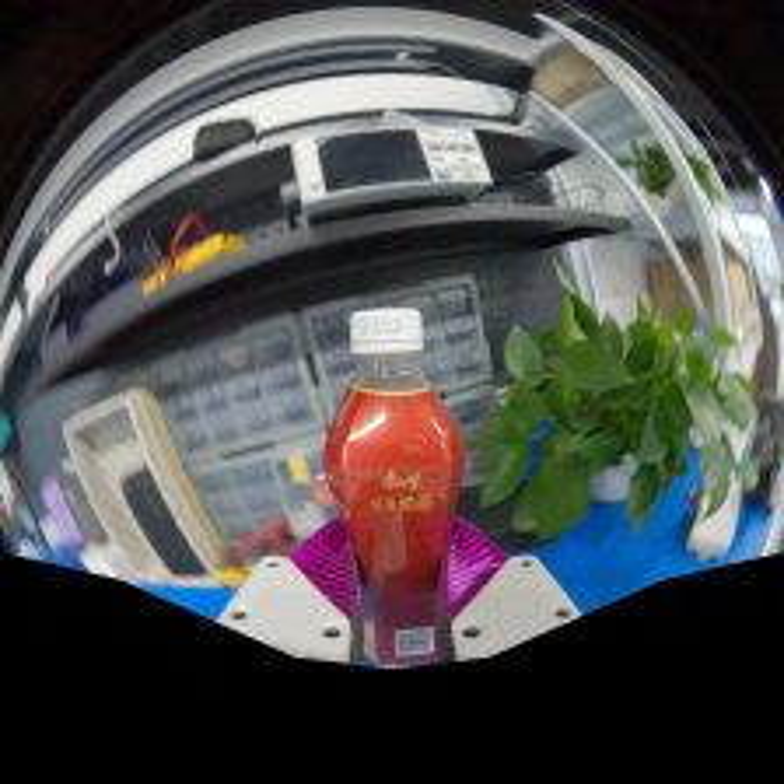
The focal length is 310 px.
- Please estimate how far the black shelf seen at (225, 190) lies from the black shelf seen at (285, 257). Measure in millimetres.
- 298 mm
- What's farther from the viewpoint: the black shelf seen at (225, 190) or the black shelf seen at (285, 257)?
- The black shelf seen at (225, 190)
